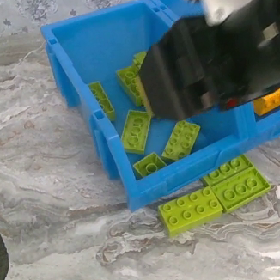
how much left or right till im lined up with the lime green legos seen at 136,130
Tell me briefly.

Estimate: 1.5 inches left.

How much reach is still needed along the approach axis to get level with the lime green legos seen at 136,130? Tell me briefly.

12.9 inches forward.

